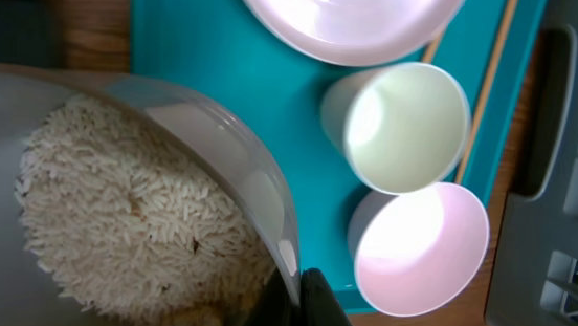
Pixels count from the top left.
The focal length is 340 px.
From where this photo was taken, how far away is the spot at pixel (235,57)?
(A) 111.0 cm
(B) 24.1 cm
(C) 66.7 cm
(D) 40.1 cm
B

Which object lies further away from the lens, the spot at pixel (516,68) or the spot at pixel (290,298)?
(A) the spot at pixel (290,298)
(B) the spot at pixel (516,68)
B

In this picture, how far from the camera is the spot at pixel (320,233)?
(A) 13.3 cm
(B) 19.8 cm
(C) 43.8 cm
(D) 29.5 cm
D

